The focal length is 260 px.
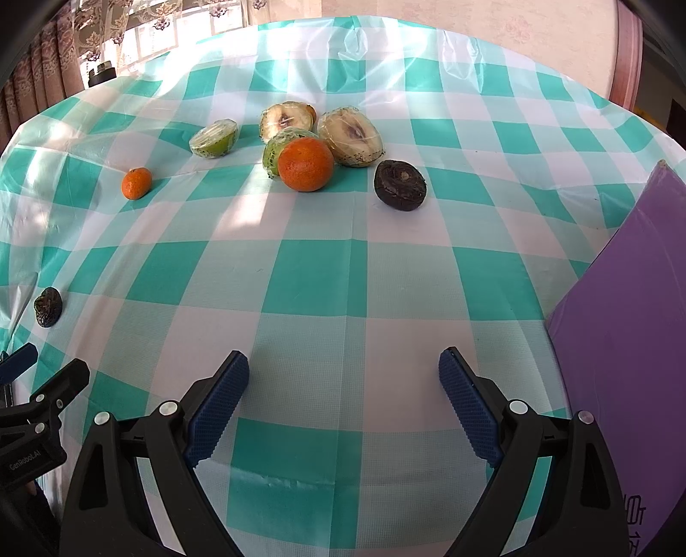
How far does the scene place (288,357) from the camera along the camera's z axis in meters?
0.122

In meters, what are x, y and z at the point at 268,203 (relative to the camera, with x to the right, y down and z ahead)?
(-0.061, -0.064, 0.197)

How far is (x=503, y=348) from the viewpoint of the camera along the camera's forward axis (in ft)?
0.395

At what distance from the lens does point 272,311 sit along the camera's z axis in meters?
0.137

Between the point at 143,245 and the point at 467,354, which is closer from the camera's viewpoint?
the point at 467,354

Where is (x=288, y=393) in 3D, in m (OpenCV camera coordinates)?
(-0.025, 0.049, 0.111)

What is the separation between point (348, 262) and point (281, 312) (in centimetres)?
5.0

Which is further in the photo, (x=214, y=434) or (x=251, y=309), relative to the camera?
(x=251, y=309)

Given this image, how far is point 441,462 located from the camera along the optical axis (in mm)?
89

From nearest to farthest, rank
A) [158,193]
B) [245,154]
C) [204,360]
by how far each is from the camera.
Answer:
1. [204,360]
2. [158,193]
3. [245,154]

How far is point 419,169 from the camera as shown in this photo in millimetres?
228

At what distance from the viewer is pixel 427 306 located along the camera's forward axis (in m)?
0.138

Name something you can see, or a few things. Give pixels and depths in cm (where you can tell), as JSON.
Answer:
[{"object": "dark fruit", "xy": [400, 185], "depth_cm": 17.6}, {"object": "window", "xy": [106, 52]}, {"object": "cut halves", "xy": [351, 136], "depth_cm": 20.6}, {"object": "purple board", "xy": [626, 326]}]

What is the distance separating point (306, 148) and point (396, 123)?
17.6cm

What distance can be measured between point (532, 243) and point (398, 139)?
0.190 m

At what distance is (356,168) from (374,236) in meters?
0.095

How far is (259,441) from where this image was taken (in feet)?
0.316

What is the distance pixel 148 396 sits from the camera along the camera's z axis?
10.4 cm
